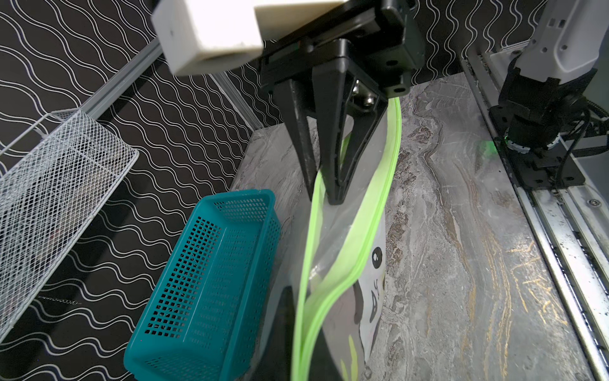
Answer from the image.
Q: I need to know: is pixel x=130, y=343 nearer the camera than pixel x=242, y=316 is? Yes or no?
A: no
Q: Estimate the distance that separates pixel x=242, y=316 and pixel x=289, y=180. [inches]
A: 14.2 in
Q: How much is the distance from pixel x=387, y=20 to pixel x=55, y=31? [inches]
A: 26.2 in
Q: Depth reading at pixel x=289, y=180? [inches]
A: 25.2 in
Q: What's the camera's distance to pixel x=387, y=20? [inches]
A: 4.1 in
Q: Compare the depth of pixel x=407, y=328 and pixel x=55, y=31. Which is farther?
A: pixel x=55, y=31
